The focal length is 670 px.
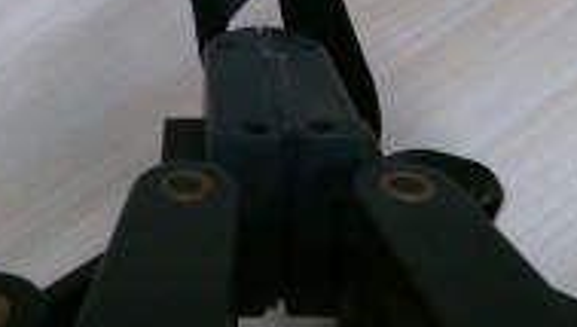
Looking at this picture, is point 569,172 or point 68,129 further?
point 569,172

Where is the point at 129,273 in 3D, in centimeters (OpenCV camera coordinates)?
(-1.5, 1.0, 6.3)

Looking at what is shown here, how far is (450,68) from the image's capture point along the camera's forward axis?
169 mm

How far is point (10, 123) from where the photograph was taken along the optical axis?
14.9 cm

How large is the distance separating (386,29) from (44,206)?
9.3 centimetres

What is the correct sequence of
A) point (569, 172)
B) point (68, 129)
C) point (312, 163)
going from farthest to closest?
point (569, 172), point (68, 129), point (312, 163)

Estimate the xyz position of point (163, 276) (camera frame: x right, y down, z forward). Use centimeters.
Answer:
(-1.2, 1.1, 6.4)

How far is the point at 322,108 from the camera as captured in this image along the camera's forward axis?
0.096 meters

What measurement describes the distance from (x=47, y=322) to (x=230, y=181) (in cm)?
2.6

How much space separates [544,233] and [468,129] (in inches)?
1.20

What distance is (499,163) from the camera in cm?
16.9

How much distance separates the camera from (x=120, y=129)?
0.153 meters

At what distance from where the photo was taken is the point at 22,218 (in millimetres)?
148

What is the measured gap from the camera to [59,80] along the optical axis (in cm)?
15.1

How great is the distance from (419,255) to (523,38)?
0.121m

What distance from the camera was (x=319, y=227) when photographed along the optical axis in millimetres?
91

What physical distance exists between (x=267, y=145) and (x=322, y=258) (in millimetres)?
17

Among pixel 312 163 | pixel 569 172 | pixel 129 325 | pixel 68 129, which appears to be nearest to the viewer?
pixel 129 325

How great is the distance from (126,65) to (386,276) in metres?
0.102

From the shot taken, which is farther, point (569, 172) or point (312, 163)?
point (569, 172)

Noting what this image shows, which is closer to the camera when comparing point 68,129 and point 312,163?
point 312,163

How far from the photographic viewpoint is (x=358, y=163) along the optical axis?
90 millimetres

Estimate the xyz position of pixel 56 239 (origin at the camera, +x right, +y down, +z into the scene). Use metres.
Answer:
(-0.053, 0.017, 0.149)
